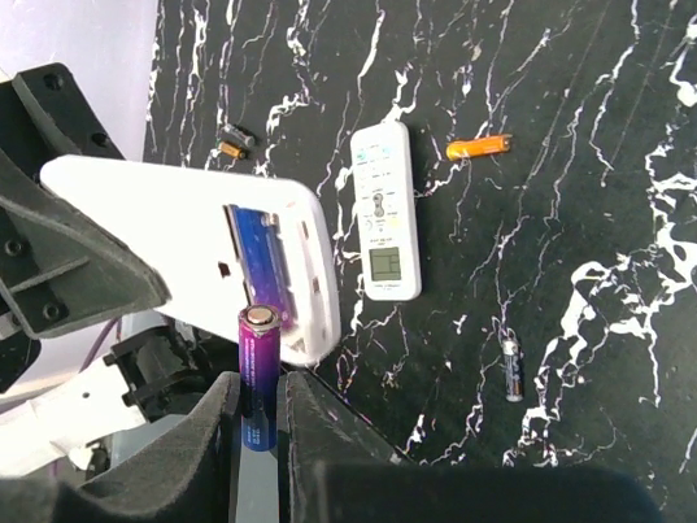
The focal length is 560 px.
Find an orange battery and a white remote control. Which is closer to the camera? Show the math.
Orange battery: pixel (488, 145), depth ≈ 36.6 cm
White remote control: pixel (386, 221), depth ≈ 42.5 cm
Compare the depths: 36.6 < 42.5
Closer to the camera: orange battery
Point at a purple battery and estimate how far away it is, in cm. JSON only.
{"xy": [258, 318], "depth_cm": 13.3}
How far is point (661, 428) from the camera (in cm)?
32.2
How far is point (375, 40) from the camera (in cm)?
43.0
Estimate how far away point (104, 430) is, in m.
0.520
